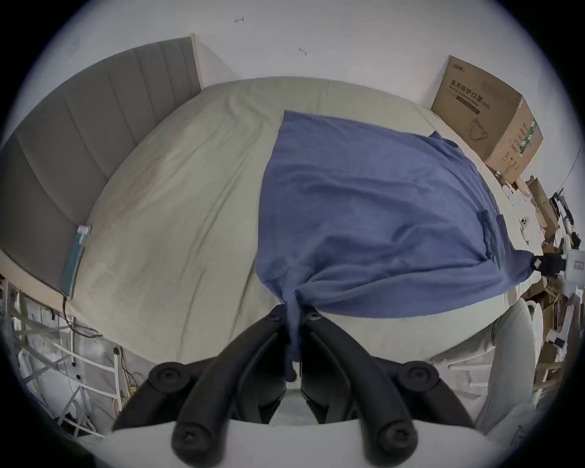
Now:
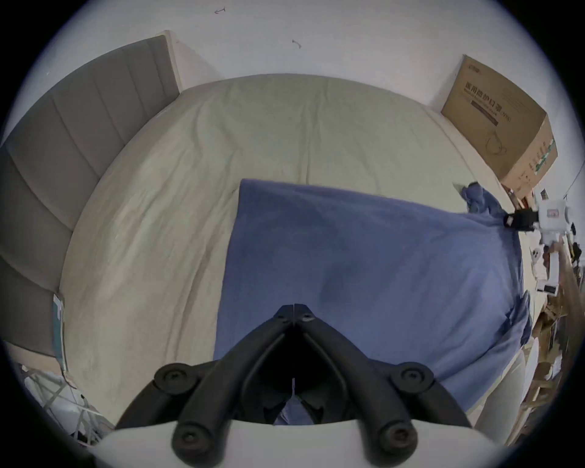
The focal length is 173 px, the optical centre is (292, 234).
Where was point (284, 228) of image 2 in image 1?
[301, 152]
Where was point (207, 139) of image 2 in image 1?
[241, 113]
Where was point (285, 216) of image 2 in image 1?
[301, 147]
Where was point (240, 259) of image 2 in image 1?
[273, 164]
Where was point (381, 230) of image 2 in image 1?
[364, 158]
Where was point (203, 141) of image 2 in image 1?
[238, 114]
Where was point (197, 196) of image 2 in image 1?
[240, 139]
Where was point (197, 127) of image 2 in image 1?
[230, 107]
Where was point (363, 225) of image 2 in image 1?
[352, 155]
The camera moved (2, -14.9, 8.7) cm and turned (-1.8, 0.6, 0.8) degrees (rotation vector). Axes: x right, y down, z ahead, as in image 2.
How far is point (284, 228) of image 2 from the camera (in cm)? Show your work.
In image 1: (301, 152)
Lens distortion: too large to triangulate
Depth by eye ≈ 19.6 cm
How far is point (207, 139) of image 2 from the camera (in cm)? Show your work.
In image 1: (241, 113)
Lens distortion: too large to triangulate
Depth by eye ≈ 28.3 cm
